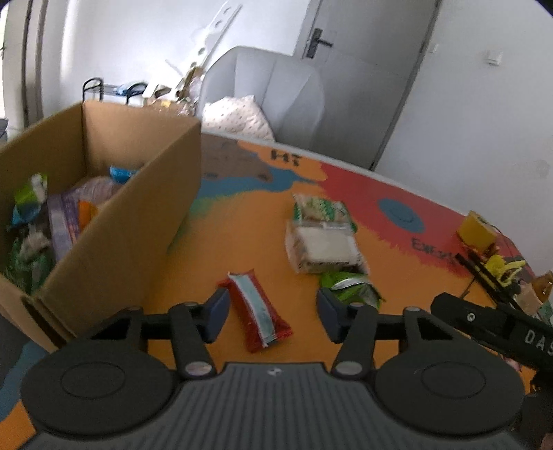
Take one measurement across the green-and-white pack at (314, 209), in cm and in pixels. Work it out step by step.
True span ≈ 7.2 cm
Endpoints: (294, 206), (351, 217)
Span in pixels = √((351 - 294)² + (217 - 206)²) = 58 px
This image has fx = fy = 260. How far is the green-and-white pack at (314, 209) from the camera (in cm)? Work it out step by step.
Distance from the camera = focal length · true span / span in pixels = 260 · 7.2 / 58 = 32.3 cm
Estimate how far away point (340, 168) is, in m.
0.472
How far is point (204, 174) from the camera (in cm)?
33.5
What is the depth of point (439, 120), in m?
1.137
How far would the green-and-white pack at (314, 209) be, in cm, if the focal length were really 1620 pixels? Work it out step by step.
Distance from the camera = focal length · true span / span in pixels = 1620 · 7.2 / 58 = 201.1 cm
